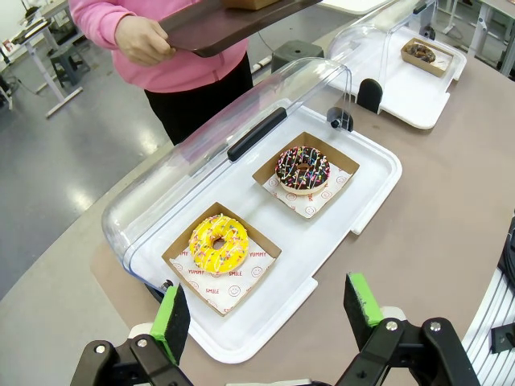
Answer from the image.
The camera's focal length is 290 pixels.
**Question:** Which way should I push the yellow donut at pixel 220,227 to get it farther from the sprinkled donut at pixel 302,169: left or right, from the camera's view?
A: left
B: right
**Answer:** A

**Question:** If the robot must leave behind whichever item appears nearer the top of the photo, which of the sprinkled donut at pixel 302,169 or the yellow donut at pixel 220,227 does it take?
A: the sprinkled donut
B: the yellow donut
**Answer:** B

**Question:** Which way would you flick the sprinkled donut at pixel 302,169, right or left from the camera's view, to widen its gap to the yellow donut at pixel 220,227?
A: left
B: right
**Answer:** B

